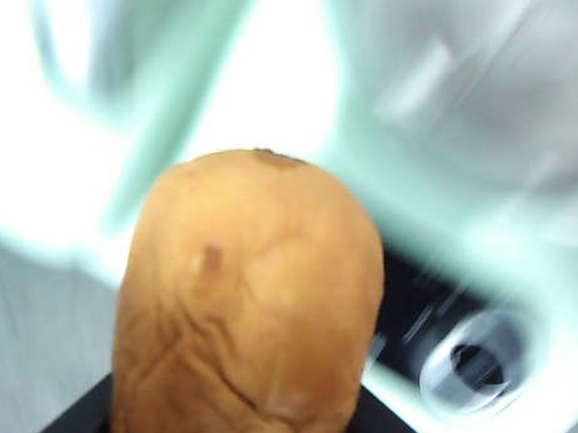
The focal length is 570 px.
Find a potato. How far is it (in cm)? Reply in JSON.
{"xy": [253, 286], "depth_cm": 8.9}
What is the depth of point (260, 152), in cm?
9.8
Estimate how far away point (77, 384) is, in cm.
30.5
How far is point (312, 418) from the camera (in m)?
0.094
